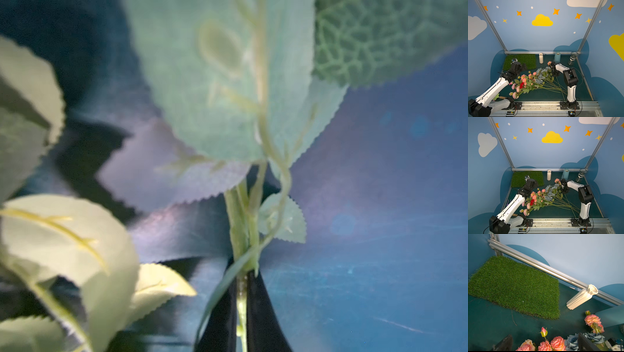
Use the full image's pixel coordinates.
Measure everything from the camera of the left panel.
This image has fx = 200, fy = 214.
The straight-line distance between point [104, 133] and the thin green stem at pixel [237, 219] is 0.055 m.
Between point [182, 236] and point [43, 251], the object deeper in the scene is point [182, 236].
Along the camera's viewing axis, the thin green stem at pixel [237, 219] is 0.081 m out.
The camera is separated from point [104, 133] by 0.064 m.
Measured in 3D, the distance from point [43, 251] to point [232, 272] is 0.066 m.
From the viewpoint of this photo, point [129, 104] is 0.061 m away.
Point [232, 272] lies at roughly 0.086 m from the camera.
